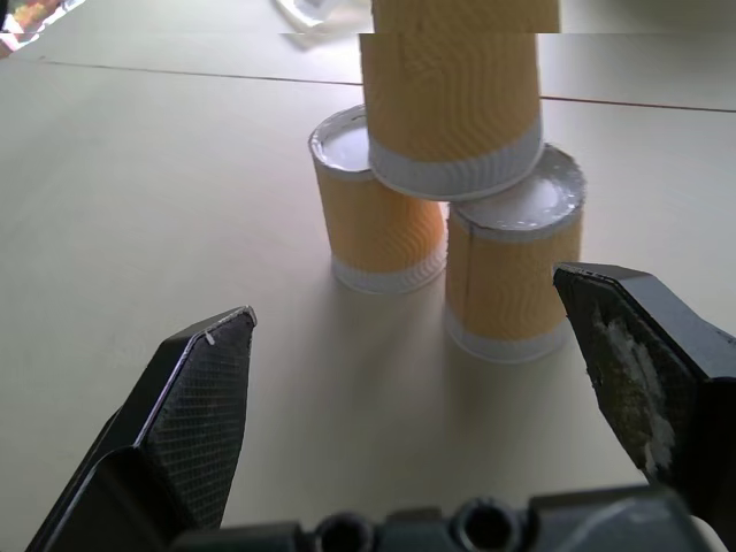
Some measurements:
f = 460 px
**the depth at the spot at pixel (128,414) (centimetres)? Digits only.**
6.3

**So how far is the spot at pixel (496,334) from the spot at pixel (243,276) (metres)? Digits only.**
0.158

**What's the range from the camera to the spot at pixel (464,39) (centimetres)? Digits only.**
13.1

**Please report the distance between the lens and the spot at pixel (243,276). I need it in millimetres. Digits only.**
283

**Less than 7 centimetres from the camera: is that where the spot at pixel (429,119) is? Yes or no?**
No

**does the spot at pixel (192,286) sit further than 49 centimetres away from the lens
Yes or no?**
No

